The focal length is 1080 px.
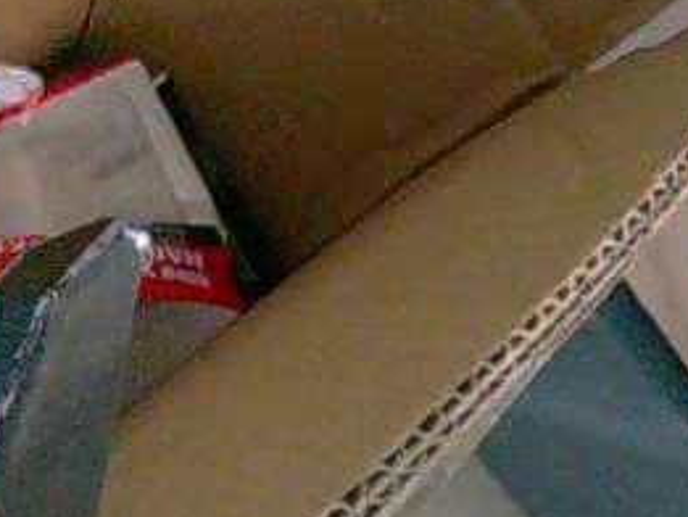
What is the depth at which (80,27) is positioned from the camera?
505mm

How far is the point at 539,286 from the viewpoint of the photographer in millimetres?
152

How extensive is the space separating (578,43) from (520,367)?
0.538 feet

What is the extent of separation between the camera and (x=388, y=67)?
1.167 ft

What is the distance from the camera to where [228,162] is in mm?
504

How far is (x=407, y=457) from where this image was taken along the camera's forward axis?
0.13 m

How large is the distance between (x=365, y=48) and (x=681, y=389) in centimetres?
20.2

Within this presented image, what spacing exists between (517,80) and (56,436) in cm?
24.6

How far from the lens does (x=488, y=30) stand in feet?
1.01

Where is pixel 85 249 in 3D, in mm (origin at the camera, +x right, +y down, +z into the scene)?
(-23, -1, 96)

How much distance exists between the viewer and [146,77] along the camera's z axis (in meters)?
0.49

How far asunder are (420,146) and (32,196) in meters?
0.18

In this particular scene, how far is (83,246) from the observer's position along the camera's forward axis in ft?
0.32

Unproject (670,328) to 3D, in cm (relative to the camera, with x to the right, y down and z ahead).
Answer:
(13.0, 2.7, 43.0)

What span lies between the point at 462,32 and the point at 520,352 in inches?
7.63

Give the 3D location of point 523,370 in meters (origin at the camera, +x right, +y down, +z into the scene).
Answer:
(0.023, 0.014, 0.141)

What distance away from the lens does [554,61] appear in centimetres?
29.6
